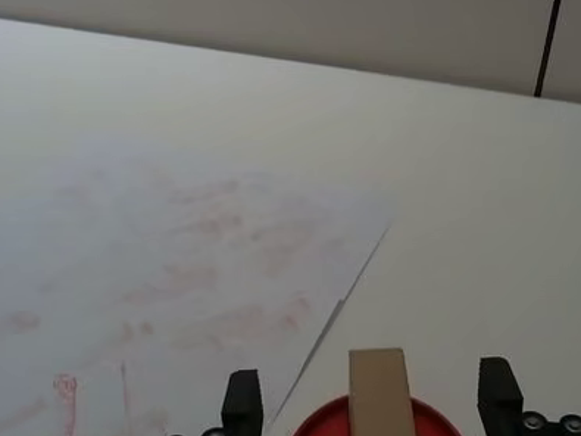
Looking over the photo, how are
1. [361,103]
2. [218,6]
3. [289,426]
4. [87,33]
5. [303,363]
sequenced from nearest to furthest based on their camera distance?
[289,426] → [303,363] → [361,103] → [218,6] → [87,33]

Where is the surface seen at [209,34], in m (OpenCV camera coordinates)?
(-0.065, -0.151, 0.492)

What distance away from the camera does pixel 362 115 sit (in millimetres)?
392

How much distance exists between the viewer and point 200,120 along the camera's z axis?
399 mm

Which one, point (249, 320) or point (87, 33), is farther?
point (87, 33)

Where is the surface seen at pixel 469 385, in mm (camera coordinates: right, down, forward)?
(70, 65, 217)

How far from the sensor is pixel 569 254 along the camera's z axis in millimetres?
272

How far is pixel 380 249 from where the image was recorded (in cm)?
28.4

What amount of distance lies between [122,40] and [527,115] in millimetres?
339

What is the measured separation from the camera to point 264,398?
22.0 cm

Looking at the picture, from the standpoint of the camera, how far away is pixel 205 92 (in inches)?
16.91

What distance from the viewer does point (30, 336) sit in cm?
25.4

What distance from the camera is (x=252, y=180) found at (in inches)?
13.34

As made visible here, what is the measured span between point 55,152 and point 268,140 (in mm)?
132

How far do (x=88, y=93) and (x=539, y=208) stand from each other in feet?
1.058

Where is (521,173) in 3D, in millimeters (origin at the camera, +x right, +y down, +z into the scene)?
(136, -27, 330)

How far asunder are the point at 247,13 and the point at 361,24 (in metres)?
0.094

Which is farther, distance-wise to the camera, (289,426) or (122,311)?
(122,311)

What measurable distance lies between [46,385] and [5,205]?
0.137 metres

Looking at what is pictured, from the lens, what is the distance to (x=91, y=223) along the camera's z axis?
315 mm

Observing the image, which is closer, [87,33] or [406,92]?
[406,92]

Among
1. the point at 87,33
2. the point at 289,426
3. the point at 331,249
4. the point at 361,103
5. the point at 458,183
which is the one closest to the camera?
the point at 289,426

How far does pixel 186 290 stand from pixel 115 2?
1.104 ft
